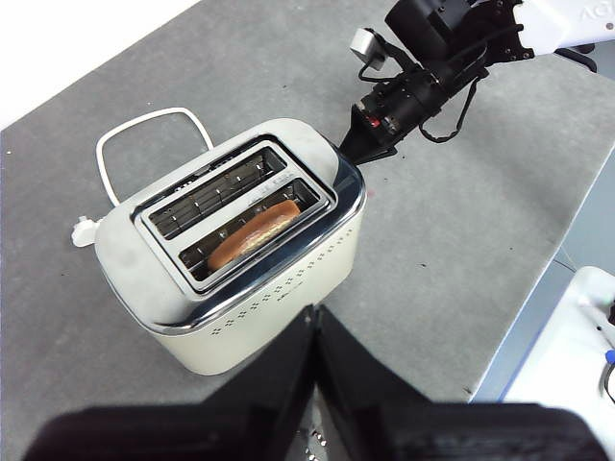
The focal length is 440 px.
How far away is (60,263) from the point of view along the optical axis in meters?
0.57

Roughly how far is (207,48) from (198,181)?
467mm

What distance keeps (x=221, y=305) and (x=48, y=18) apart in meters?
0.58

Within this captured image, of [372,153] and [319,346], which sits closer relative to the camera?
[319,346]

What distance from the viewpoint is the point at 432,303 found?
1.832 feet

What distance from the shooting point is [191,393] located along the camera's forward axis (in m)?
0.50

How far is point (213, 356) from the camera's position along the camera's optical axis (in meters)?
0.44

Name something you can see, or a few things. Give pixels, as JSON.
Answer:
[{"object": "white cord", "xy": [145, 117]}]

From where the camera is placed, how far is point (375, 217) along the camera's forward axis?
0.62 meters

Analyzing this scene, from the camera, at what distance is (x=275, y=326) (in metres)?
0.49

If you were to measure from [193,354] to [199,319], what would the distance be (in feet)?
0.26

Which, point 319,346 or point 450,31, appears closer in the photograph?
point 319,346

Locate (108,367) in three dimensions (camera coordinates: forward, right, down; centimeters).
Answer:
(50.8, -23.9, 15.8)

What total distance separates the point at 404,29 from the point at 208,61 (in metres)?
0.42

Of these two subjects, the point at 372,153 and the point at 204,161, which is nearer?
the point at 204,161

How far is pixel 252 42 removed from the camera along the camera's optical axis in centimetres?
80.6

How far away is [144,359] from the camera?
514 mm

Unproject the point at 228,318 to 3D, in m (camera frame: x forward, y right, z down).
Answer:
(0.382, -0.076, 0.077)
